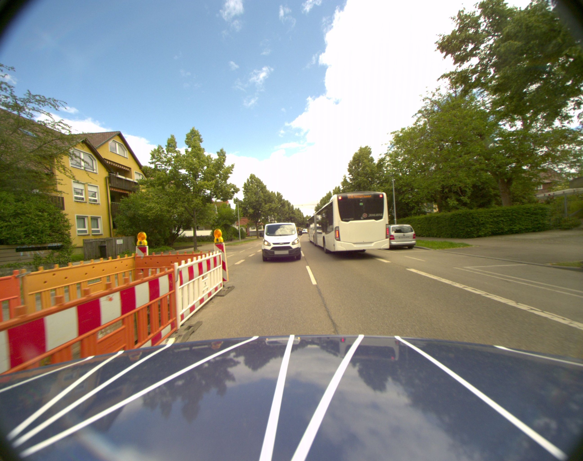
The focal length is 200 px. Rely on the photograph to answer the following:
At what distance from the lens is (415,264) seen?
28.1 feet

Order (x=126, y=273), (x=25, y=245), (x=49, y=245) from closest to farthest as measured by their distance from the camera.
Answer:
(x=126, y=273), (x=25, y=245), (x=49, y=245)

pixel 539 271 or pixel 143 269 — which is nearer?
pixel 143 269

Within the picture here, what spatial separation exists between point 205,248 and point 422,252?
19.5 m

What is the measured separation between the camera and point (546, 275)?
5914 millimetres

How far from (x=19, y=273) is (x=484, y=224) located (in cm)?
2608

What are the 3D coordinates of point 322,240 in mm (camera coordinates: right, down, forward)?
(1933, 484, 13214)

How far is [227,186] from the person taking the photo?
16218 millimetres

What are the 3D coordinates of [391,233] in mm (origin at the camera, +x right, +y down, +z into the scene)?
(4005, 39, 8321)

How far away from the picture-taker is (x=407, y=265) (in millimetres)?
8247

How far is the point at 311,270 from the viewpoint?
8279 millimetres

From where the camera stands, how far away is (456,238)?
54.5 feet

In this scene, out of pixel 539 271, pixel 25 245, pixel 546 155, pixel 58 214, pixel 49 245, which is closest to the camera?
pixel 539 271

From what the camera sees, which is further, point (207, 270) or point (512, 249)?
point (512, 249)

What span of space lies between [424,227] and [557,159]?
360 inches

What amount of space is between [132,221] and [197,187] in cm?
661

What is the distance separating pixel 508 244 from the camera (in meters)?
11.5

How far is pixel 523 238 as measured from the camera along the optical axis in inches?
512

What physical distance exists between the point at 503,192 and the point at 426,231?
6.09m

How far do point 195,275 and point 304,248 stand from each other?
14.1 m

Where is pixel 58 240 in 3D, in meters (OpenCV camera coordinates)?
(-11.03, 0.36, 9.66)

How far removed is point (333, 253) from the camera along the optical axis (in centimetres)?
994
